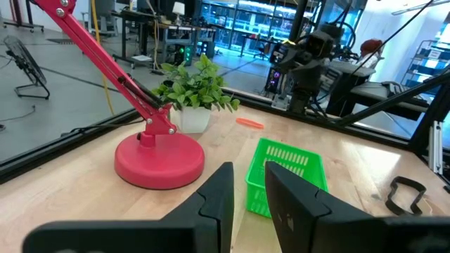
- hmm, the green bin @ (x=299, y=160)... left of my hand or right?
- right
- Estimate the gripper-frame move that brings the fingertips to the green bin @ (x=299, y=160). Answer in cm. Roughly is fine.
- right 12 centimetres, then down 14 centimetres, then forward 28 centimetres
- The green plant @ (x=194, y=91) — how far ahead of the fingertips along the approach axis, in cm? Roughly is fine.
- 34 centimetres
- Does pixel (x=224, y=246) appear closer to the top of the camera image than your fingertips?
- no
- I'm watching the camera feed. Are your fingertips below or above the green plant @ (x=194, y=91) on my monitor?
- below
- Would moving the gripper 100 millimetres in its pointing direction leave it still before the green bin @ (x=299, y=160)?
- yes
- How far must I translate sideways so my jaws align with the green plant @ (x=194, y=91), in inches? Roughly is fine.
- left 3 inches
